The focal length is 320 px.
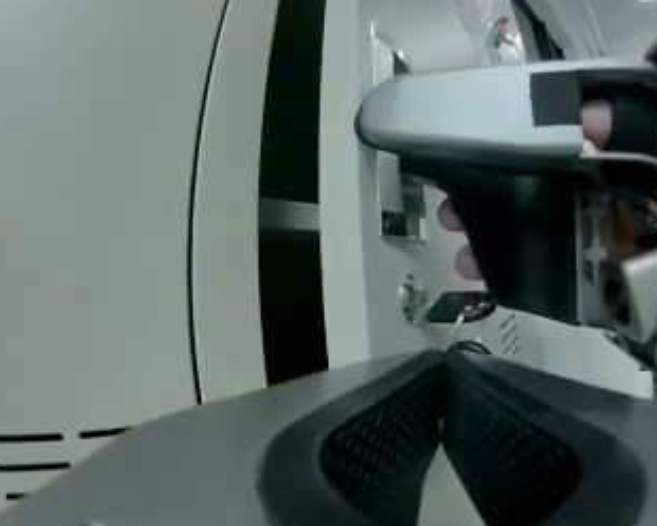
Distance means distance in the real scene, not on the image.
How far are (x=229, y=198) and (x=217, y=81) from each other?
0.060 m

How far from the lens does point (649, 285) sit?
0.066 m

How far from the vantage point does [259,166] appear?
0.165 m

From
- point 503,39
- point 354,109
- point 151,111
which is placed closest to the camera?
point 354,109

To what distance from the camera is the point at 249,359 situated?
153 millimetres

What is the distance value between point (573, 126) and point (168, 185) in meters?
0.155

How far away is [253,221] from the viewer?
0.159 m

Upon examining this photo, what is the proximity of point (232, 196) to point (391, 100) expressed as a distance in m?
0.091

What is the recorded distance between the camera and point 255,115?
0.530 feet

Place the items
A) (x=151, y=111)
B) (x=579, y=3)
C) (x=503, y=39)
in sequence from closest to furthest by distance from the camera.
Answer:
1. (x=151, y=111)
2. (x=503, y=39)
3. (x=579, y=3)

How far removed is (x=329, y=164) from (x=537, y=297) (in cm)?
10.1

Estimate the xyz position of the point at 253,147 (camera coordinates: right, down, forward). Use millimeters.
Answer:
(-40, -57, 160)

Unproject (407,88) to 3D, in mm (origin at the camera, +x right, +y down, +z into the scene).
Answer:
(23, -55, 89)

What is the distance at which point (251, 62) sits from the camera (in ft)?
0.524

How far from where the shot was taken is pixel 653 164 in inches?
2.31

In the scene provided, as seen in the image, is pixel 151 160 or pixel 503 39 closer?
pixel 151 160

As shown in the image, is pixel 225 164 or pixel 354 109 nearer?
pixel 354 109

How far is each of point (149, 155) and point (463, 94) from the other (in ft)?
0.426

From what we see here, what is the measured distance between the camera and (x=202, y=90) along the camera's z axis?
14.6 cm

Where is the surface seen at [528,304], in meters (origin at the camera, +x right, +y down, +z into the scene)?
(0.082, 0.021, 0.118)

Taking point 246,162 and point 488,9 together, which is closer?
point 246,162

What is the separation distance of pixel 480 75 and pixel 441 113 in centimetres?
1.7

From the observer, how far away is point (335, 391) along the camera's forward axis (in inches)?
3.58
